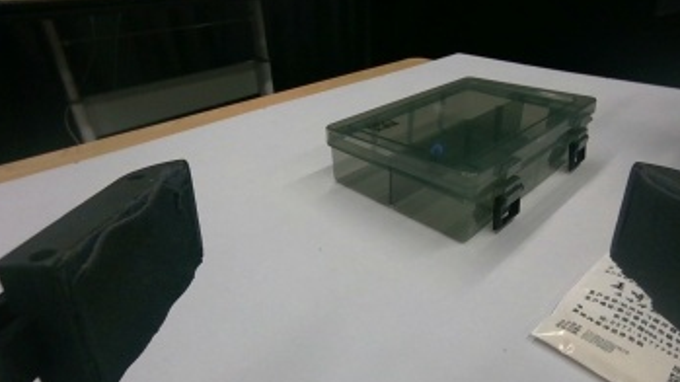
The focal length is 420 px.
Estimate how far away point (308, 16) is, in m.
2.27
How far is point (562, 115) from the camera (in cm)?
32.6
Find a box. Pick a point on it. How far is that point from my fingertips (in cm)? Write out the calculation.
Where the fingertips would meet: pixel (394, 174), depth ≈ 10.8 cm
Box: pixel (478, 168), depth ≈ 25.2 cm
Ahead = object depth - fingertip depth = 25.2 - 10.8 = 14.4 cm
Right of the fingertips ≈ 5.6 cm
Down from the fingertips ≈ -1.0 cm
Distance = sqrt(ahead^2 + right^2 + down^2) = sqrt(14.4^2 + 5.6^2 + (-1.0)^2) = 15.5 cm
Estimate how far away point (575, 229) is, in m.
0.28
